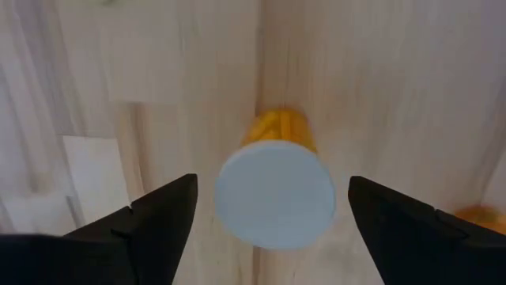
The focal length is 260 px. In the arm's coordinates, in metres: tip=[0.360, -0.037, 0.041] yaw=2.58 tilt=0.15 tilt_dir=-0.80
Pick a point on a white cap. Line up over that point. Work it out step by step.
White cap: at (274, 198)
Spot straight below the gripper: (278, 190)
Error right in the picture ≈ 0.001 m
Error up in the picture ≈ 0.017 m, ignoring height (the point only appears below the landing spot because of the viewpoint)
Picture right, in the arm's axes = (cos(yaw), sin(yaw)) = (cos(2.58), sin(2.58)) = (-0.846, 0.533)
Picture up, in the arm's axes = (-sin(yaw), cos(yaw)) = (-0.533, -0.846)
Move = error right * picture right + error up * picture up = 0.001 * (-0.846, 0.533) + 0.017 * (-0.533, -0.846) = (-0.010, -0.014) m
Target = tip + move = (0.360, -0.037) + (-0.010, -0.014) = (0.350, -0.051) m
Length of the move = sqrt((-0.010)^2 + (-0.014)^2) = 0.017 m
Lined up before the move (within 0.02 m)? 0.017 < 0.02, so yes
